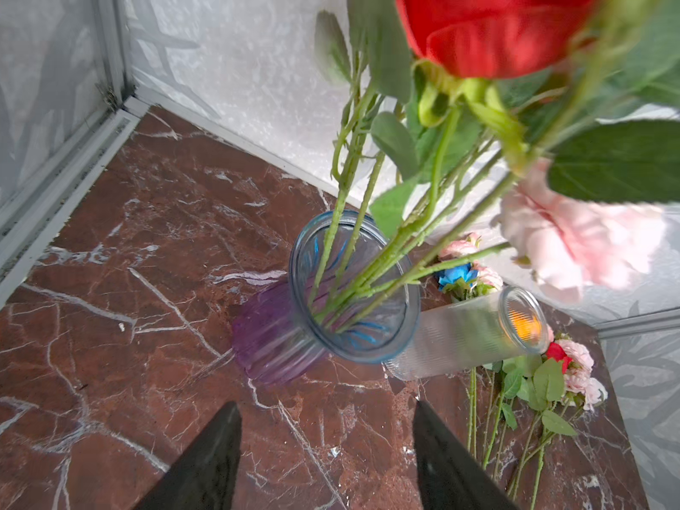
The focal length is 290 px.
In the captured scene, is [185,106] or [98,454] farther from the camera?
[185,106]

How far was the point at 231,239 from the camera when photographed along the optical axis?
0.39 m

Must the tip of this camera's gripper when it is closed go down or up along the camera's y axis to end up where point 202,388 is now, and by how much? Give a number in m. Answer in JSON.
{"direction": "down", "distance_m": 0.088}

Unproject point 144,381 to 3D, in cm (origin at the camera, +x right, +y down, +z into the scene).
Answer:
(-20.4, 12.3, 28.9)

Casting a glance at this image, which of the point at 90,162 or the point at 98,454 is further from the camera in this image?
the point at 90,162

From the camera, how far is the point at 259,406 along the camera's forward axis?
333 millimetres

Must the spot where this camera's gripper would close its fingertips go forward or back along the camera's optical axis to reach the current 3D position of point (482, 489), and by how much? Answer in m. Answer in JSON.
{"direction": "back", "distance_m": 0.033}

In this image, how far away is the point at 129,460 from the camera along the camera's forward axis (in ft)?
0.86

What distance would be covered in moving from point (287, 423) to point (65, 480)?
20.4 cm

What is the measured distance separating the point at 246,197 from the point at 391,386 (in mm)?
342

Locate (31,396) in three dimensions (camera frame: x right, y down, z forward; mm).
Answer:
(-279, 120, 245)

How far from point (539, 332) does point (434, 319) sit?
11.0cm

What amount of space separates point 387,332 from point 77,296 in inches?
12.64

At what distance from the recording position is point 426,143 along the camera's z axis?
0.13m

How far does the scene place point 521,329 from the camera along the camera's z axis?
0.31 meters

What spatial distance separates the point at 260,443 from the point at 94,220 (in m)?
0.31

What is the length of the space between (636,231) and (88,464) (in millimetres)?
419

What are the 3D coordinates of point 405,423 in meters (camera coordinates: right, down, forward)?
(0.093, 0.226, 0.418)

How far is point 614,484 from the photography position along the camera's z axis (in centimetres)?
59.4

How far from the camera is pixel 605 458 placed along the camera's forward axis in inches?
24.04

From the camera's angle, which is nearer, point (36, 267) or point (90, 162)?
point (36, 267)

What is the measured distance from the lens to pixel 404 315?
207 mm

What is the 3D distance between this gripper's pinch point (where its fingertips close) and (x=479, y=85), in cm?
11.6

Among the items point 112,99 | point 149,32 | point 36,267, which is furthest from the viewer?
point 112,99

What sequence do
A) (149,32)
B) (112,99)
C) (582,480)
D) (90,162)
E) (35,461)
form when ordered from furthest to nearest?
1. (582,480)
2. (112,99)
3. (149,32)
4. (90,162)
5. (35,461)

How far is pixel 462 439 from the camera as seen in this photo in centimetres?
45.6

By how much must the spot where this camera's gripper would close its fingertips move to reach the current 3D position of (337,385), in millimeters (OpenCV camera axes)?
(1, 115, 296)
